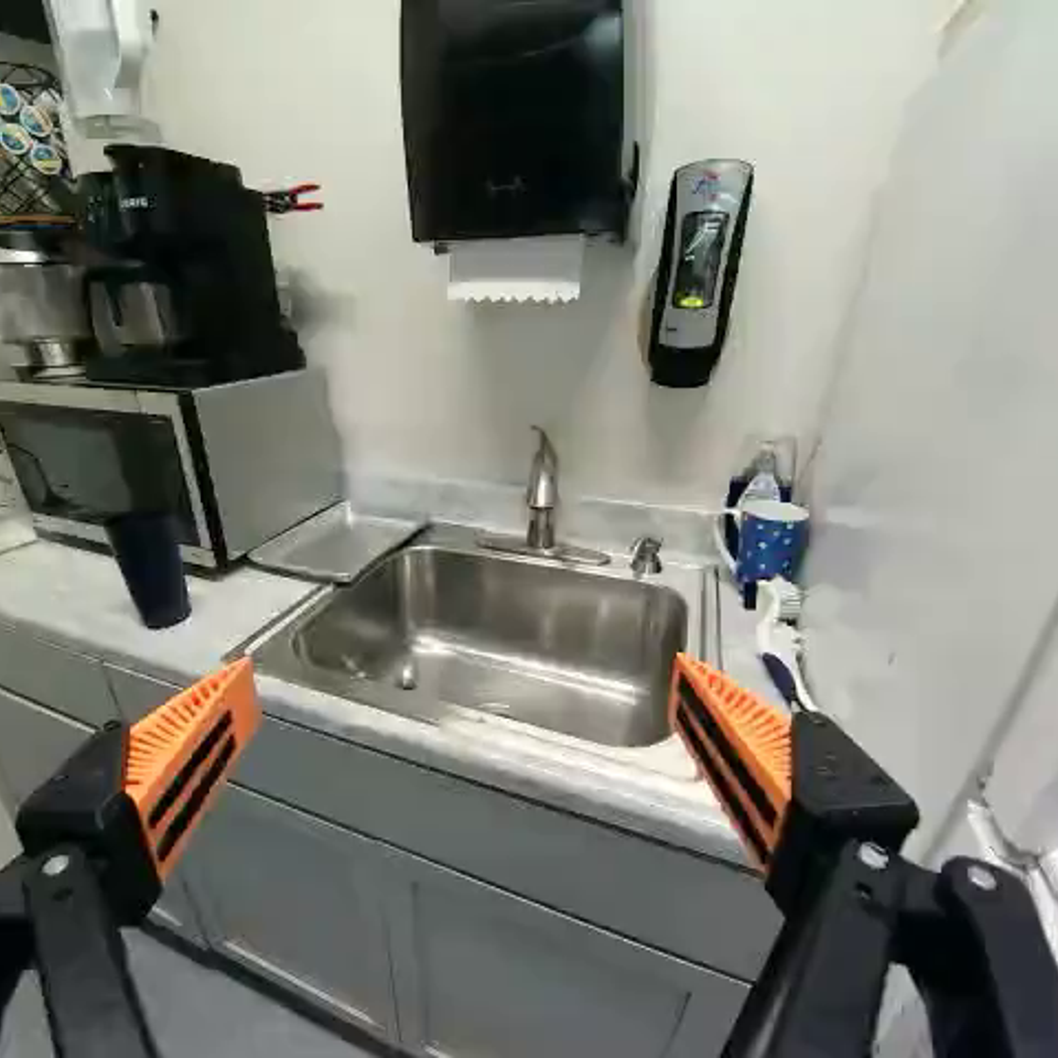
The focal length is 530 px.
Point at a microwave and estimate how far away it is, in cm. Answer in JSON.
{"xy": [177, 452], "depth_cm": 79.0}
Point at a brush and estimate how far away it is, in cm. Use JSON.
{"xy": [783, 635], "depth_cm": 68.7}
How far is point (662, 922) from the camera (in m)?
0.532
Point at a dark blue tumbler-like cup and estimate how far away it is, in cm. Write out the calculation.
Location: (144, 567)
Edges: (135, 512), (172, 625)
Span in pixels = sqrt((172 - 135)^2 + (625 - 512)^2) = 119 px
Actual span ≈ 16.8 cm
Depth = focal length * actual span / span in pixels = 530 * 16.8 / 119 = 74.8 cm
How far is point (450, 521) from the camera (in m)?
1.079
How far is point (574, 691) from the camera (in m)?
0.901
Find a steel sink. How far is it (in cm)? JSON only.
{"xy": [494, 640], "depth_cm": 97.7}
